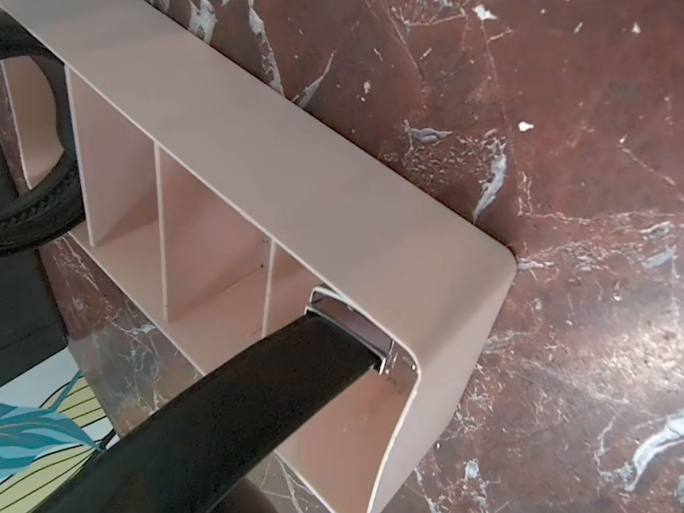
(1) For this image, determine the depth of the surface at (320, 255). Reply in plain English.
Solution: Around 0.192 metres.
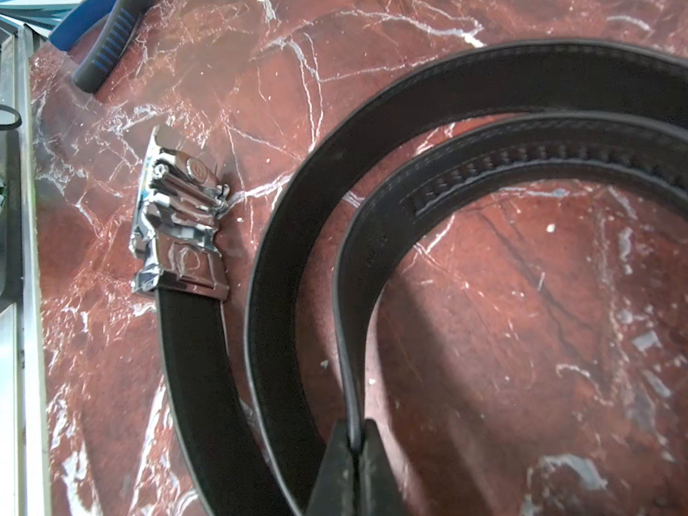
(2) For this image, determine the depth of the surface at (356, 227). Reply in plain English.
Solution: Around 0.124 metres.
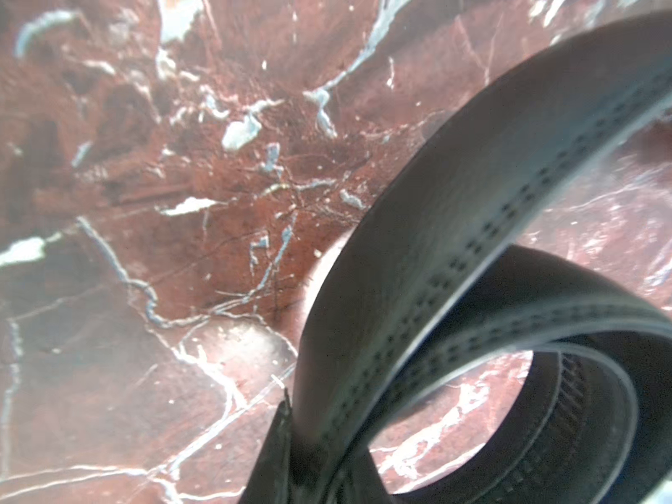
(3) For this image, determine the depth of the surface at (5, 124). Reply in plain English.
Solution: Around 0.068 metres.
